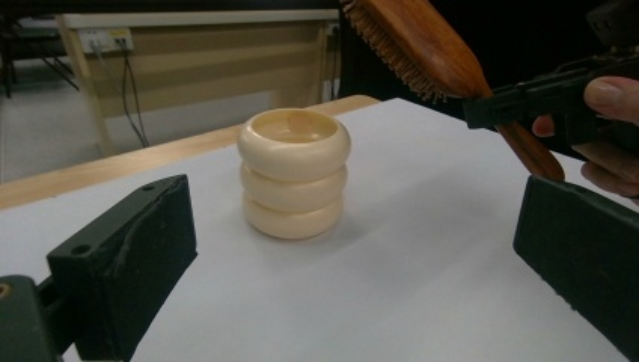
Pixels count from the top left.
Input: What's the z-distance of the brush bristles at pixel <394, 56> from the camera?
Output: 0.249 m
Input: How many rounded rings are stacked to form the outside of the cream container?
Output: Three rings
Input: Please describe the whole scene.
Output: A cream cup with a ringed outside stands on a white tabletop. At the right, a hand and a black gripping tool are by a wooden brush held above the table. Dark gripper jaws show at the lower left and right, and another table is in the background.
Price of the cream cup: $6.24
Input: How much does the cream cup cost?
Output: $6.24
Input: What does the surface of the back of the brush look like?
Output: It is smooth, shiny, reddish-brown wood.
